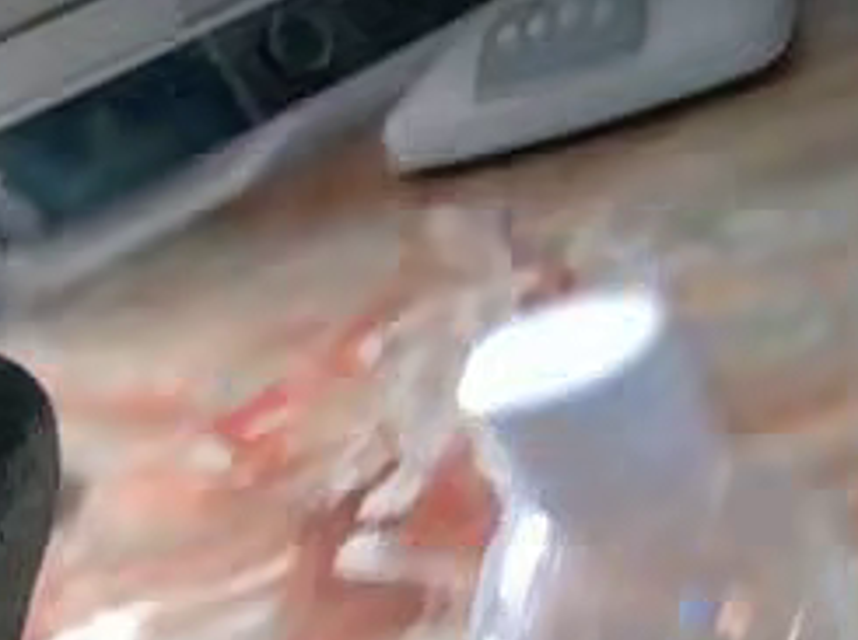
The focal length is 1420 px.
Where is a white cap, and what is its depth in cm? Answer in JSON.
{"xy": [590, 414], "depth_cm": 18.1}
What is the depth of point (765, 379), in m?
0.461
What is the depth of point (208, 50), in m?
1.129
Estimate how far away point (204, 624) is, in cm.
45.6
